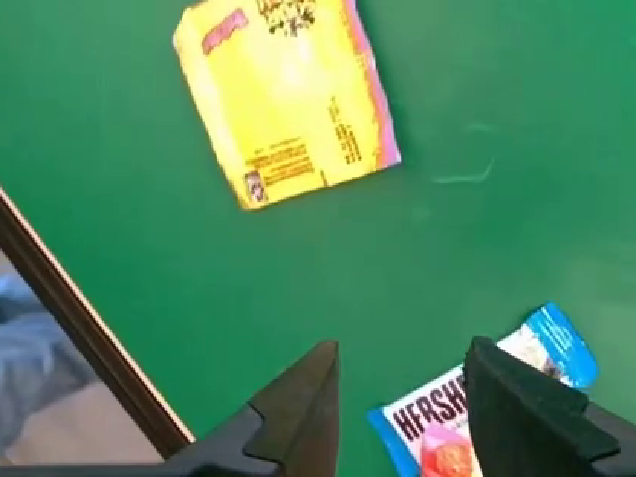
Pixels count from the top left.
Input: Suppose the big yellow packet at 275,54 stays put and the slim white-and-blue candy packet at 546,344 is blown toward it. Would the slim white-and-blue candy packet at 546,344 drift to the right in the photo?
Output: no
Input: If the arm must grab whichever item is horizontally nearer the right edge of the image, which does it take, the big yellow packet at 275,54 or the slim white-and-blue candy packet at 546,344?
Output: the slim white-and-blue candy packet
